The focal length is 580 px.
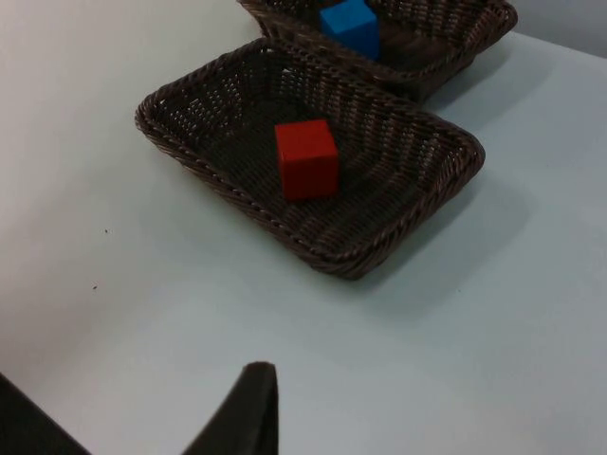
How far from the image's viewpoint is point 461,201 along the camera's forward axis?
0.536 m

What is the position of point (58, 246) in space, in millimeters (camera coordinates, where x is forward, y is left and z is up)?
(522, 218, -3)

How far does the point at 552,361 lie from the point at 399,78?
29.0 cm

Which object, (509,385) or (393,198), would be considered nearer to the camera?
(509,385)

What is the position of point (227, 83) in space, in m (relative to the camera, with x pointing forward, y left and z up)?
(0.603, 0.078, 0.167)

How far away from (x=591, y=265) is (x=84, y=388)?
0.409 meters

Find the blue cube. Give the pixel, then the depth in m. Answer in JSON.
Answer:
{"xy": [350, 26], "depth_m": 0.622}

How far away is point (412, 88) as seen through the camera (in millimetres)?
561

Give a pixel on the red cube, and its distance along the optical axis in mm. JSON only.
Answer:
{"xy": [306, 158], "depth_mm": 493}

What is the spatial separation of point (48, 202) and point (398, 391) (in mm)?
375

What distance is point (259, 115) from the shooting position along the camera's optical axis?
61.4 cm

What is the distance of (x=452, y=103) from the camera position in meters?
0.634

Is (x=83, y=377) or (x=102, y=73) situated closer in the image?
(x=83, y=377)

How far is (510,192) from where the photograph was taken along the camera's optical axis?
540 millimetres

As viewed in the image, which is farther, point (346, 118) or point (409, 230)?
point (346, 118)

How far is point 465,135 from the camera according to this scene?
0.498 metres

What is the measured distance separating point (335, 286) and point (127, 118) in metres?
0.328

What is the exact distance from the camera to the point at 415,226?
0.451 metres

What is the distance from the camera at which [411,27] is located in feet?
2.327
